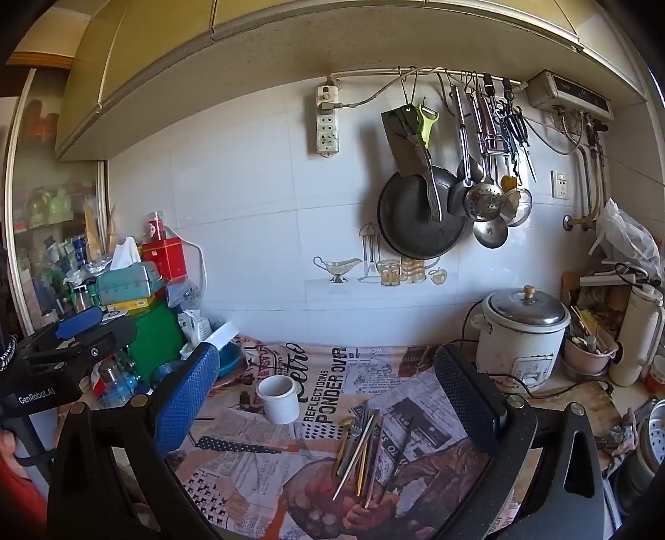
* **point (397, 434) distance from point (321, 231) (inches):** 21.3
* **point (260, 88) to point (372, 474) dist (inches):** 38.6
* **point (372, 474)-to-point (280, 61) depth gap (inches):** 3.6
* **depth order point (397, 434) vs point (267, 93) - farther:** point (267, 93)
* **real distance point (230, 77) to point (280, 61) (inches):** 5.6
